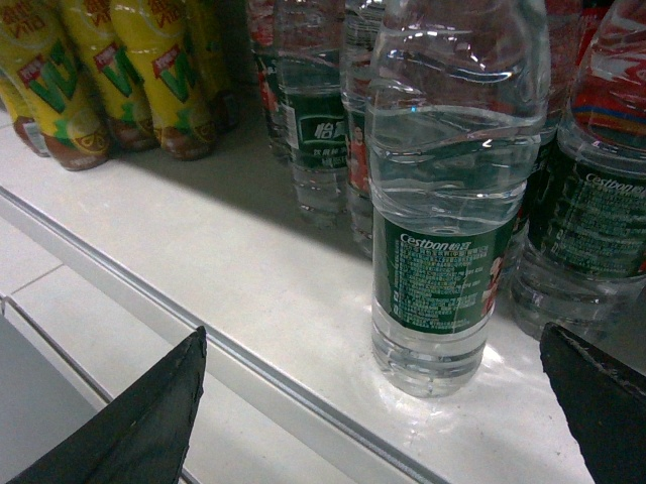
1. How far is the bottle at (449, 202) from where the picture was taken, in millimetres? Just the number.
138
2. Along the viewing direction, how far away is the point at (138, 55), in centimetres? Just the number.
38.5
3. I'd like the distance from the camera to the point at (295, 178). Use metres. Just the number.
0.329
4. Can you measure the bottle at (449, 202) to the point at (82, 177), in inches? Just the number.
17.9
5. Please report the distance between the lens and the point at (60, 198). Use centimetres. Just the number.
42.4
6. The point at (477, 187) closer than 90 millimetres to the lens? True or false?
false
